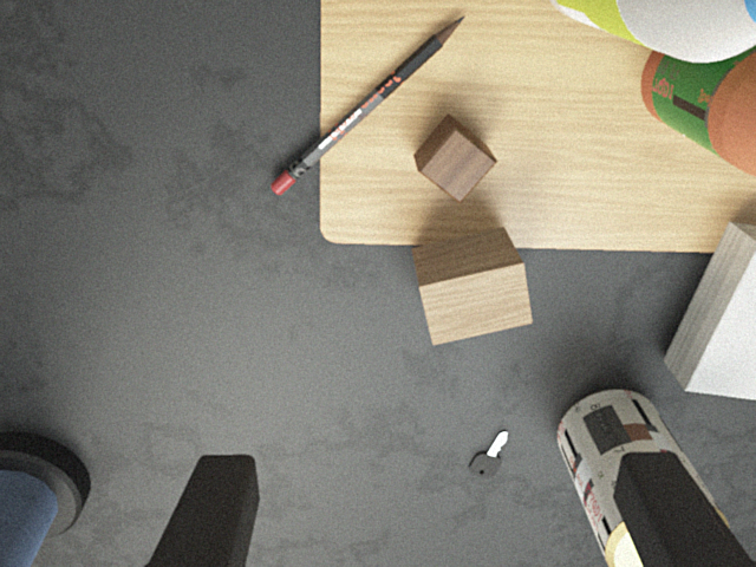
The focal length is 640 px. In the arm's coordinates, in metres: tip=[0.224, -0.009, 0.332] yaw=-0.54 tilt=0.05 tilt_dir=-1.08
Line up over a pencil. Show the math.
Pencil: at (364, 108)
Spot straight below the gripper: (378, 116)
Gap right in the picture ~ -0.009 m
Gap up in the picture ~ 0.007 m
Picture right, in the arm's axes = (cos(yaw), sin(yaw)) = (cos(-0.54), sin(-0.54)) = (0.858, -0.514)
Picture up, in the arm's axes = (-sin(yaw), cos(yaw)) = (0.514, 0.858)
Move = gap right * picture right + gap up * picture up = -0.009 * (0.858, -0.514) + 0.007 * (0.514, 0.858) = (-0.004, 0.011) m
Target = tip + move = (0.224, -0.009) + (-0.004, 0.011) = (0.220, 0.002) m
Length of the move = sqrt((-0.004)**2 + 0.011**2) = 0.012 m
Already lined up (within 0.02 m)? 0.012 < 0.02, so yes
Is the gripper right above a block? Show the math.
Block: at (471, 285)
Spot straight below the gripper: (378, 116)
Gap right in the picture ~ 0.049 m
Gap up in the picture ~ -0.082 m
Picture right, in the arm's axes = (cos(yaw), sin(yaw)) = (cos(-0.54), sin(-0.54)) = (0.858, -0.514)
Picture up, in the arm's axes = (-sin(yaw), cos(yaw)) = (0.514, 0.858)
Move = gap right * picture right + gap up * picture up = 0.049 * (0.858, -0.514) + (-0.082) * (0.514, 0.858) = (0.000, -0.096) m
Target = tip + move = (0.224, -0.009) + (0.000, -0.096) = (0.224, -0.105) m
Length of the move = sqrt(0.000**2 + (-0.096)**2) = 0.096 m
Lined up (within 0.02 m)? 0.096 >= 0.02, so no
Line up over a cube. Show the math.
Cube: at (454, 158)
Spot straight below the gripper: (378, 116)
Gap right in the picture ~ 0.038 m
Gap up in the picture ~ -0.015 m
Picture right, in the arm's axes = (cos(yaw), sin(yaw)) = (cos(-0.54), sin(-0.54)) = (0.858, -0.514)
Picture up, in the arm's axes = (-sin(yaw), cos(yaw)) = (0.514, 0.858)
Move = gap right * picture right + gap up * picture up = 0.038 * (0.858, -0.514) + (-0.015) * (0.514, 0.858) = (0.025, -0.032) m
Target = tip + move = (0.224, -0.009) + (0.025, -0.032) = (0.249, -0.041) m
Length of the move = sqrt(0.025**2 + (-0.032)**2) = 0.041 m
Already lined up (within 0.02 m)? 0.041 >= 0.02, so no
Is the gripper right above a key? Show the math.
Key: at (488, 458)
Spot straight below the gripper: (378, 116)
Gap right in the picture ~ 0.082 m
Gap up in the picture ~ -0.259 m
Picture right, in the arm's axes = (cos(yaw), sin(yaw)) = (cos(-0.54), sin(-0.54)) = (0.858, -0.514)
Picture up, in the arm's axes = (-sin(yaw), cos(yaw)) = (0.514, 0.858)
Move = gap right * picture right + gap up * picture up = 0.082 * (0.858, -0.514) + (-0.259) * (0.514, 0.858) = (-0.063, -0.264) m
Target = tip + move = (0.224, -0.009) + (-0.063, -0.264) = (0.161, -0.273) m
Length of the move = sqrt((-0.063)**2 + (-0.264)**2) = 0.271 m
Lined up (within 0.02 m)? 0.271 >= 0.02, so no
